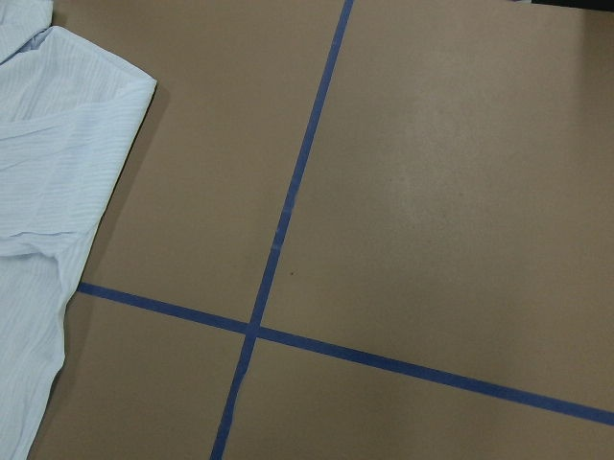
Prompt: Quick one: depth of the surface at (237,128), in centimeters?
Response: 46.1 cm

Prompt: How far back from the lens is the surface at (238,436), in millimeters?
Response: 365 mm

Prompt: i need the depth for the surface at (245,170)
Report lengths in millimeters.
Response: 445 mm

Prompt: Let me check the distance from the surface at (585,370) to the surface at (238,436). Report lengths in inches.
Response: 11.3 in

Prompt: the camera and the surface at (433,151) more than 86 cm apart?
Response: no

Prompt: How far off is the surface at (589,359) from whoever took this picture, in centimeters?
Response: 35.9 cm

